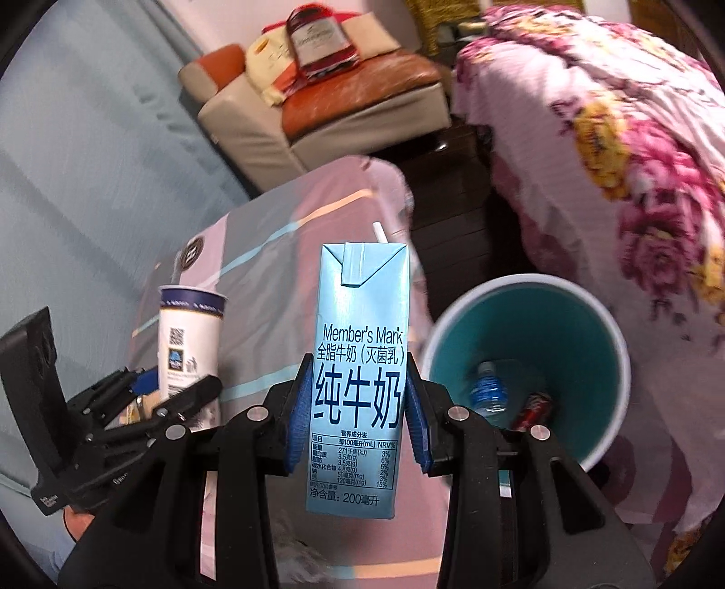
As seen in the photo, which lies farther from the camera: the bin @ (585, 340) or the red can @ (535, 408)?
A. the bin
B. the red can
B. the red can
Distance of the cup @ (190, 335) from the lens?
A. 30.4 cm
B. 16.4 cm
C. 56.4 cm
B. 16.4 cm
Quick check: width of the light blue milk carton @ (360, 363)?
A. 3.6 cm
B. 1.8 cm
A. 3.6 cm
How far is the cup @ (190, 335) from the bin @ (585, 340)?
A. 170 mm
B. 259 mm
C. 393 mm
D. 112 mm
C. 393 mm
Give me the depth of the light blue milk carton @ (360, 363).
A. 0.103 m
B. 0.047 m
A. 0.103 m
